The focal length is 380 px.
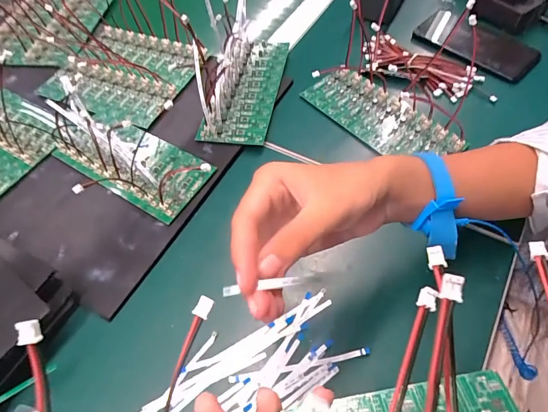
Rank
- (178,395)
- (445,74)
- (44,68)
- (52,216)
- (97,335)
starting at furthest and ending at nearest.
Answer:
(44,68) → (445,74) → (52,216) → (97,335) → (178,395)

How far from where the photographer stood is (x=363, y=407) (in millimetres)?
190

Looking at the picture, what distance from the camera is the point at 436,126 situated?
440mm

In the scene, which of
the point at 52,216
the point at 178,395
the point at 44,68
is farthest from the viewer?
the point at 44,68

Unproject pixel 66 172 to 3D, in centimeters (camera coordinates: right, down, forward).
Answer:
(-24.4, -3.9, 44.9)

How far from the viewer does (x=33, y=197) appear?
0.44 metres

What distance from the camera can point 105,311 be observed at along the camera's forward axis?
0.36 metres

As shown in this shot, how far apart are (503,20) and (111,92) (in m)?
0.54

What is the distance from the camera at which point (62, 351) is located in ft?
1.12

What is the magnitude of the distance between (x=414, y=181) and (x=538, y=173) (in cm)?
12.6

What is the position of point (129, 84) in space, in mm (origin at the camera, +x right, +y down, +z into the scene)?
(-197, -164, 517)

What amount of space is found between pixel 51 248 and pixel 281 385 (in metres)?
0.28

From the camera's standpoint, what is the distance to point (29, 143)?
18.71 inches

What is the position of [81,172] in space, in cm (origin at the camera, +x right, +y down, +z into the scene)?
(-22.5, -3.9, 44.7)

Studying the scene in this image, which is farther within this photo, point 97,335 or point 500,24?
point 500,24

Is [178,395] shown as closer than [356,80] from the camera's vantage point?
Yes

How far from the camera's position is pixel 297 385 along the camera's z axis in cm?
31.5

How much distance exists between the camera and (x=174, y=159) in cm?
43.8

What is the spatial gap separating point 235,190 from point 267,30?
2.24 m

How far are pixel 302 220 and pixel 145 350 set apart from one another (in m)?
0.22

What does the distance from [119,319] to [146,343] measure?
0.116 feet

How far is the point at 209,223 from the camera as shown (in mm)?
402

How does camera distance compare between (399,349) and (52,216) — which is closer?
(399,349)
